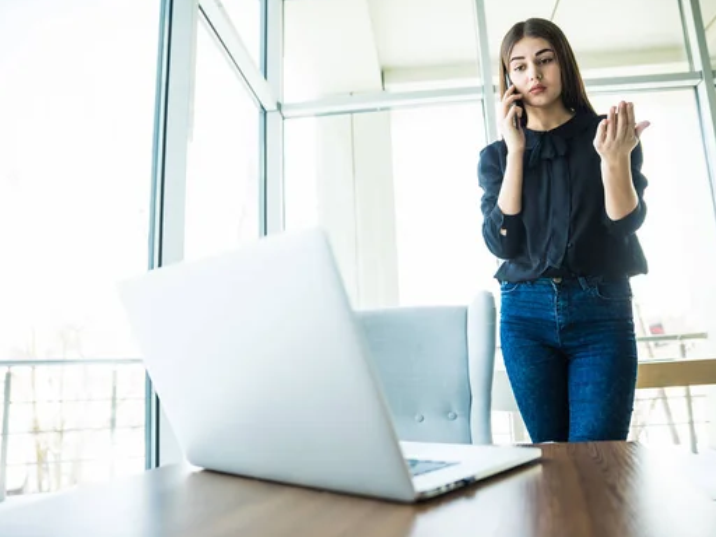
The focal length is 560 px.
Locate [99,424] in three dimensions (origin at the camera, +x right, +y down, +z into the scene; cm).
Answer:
(-109, 66, 240)

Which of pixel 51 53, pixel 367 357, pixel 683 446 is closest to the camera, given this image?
pixel 367 357

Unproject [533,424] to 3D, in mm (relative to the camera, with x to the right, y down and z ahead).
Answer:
(351, 312, 1104)

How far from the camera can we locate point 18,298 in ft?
5.28

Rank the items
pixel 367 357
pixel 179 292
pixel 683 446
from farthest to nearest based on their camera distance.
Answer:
pixel 683 446
pixel 179 292
pixel 367 357

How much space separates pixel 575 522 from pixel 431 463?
0.22m

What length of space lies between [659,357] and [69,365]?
2.86 metres

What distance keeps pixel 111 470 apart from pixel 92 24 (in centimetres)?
174

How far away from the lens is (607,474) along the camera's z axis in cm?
54

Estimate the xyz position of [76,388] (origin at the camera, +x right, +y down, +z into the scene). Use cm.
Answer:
(-120, 51, 243)

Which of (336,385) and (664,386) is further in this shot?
(664,386)

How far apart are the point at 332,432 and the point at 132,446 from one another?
67.3 inches

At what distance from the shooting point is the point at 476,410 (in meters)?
1.20

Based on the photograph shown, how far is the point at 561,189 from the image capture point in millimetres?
1214

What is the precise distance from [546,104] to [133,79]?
4.59 ft

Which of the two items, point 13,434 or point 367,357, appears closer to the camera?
point 367,357

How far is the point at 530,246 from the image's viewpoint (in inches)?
47.1

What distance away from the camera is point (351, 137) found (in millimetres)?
3332

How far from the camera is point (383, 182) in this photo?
129 inches

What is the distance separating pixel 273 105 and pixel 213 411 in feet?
9.55

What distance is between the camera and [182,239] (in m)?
1.96

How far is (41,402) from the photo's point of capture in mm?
2412

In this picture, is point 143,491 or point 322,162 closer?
point 143,491
